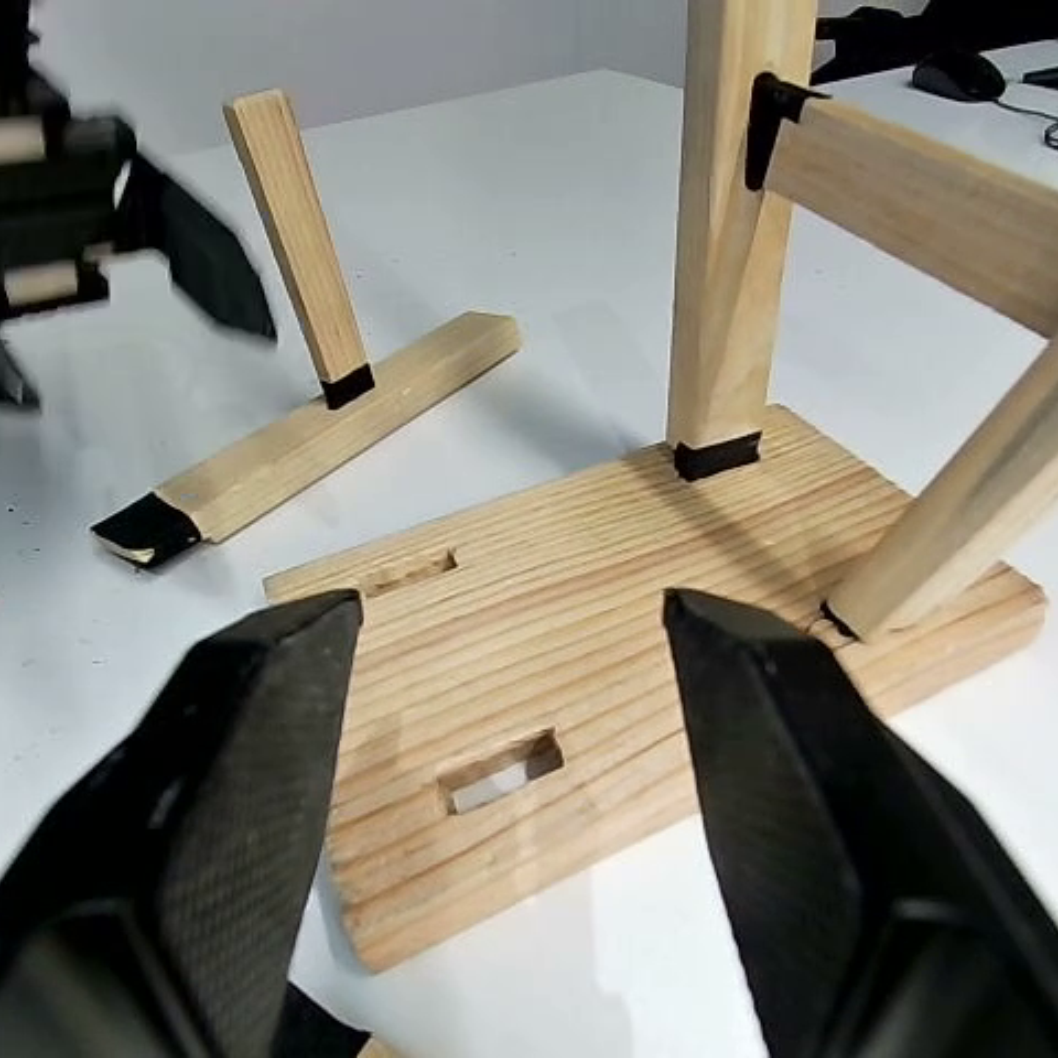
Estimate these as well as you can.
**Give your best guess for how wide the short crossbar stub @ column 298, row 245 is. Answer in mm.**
~24 millimeters

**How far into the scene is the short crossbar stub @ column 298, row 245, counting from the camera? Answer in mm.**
~276 millimeters

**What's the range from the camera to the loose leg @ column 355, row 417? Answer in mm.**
~327 millimeters

